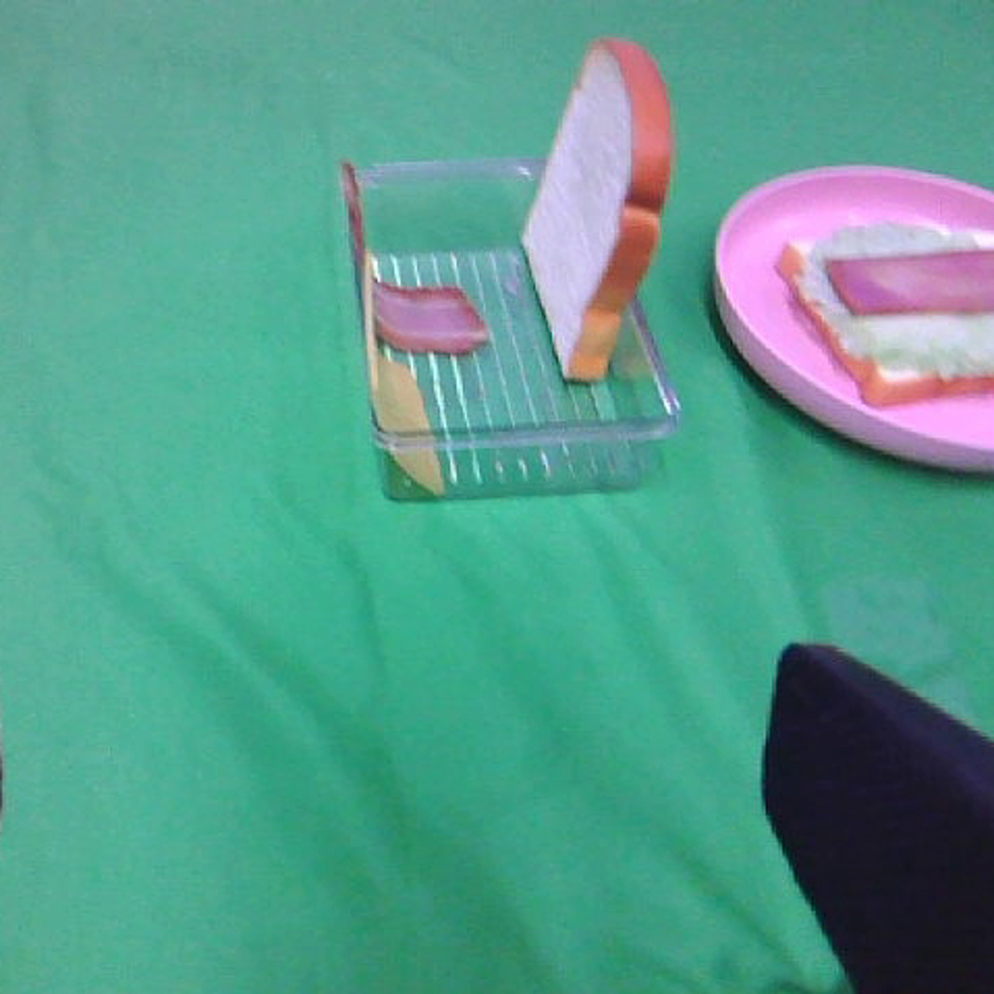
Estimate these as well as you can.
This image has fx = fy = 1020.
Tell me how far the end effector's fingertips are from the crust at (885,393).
449 millimetres
